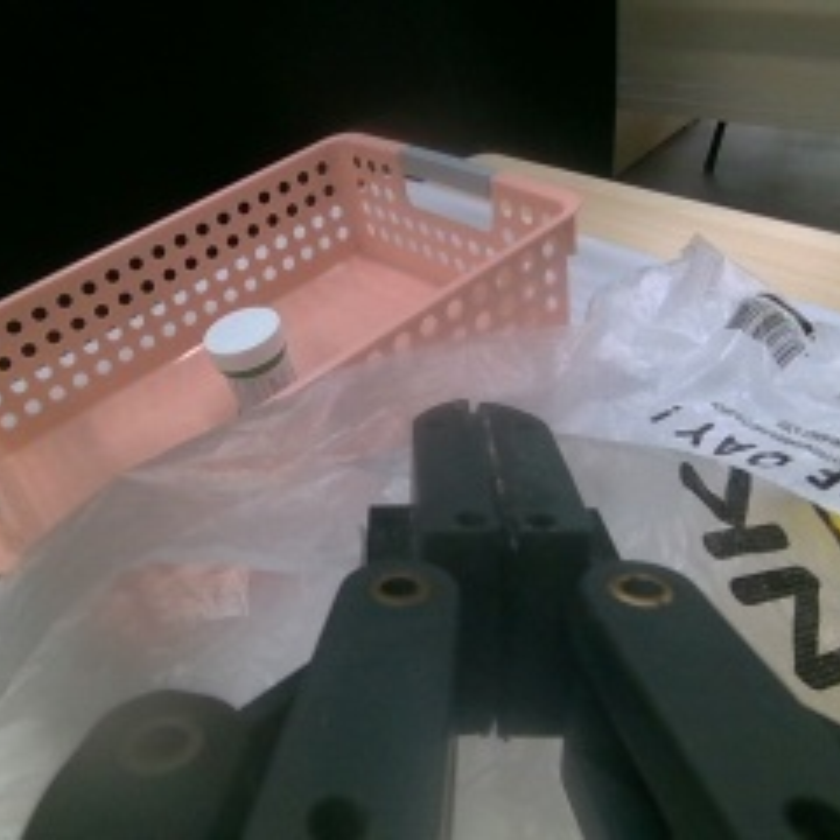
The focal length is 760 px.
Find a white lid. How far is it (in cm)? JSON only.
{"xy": [243, 337], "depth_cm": 38.1}
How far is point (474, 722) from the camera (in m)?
0.083
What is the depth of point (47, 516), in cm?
39.1
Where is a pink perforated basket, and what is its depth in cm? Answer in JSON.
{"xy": [64, 383], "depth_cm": 43.8}
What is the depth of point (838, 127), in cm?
138.7
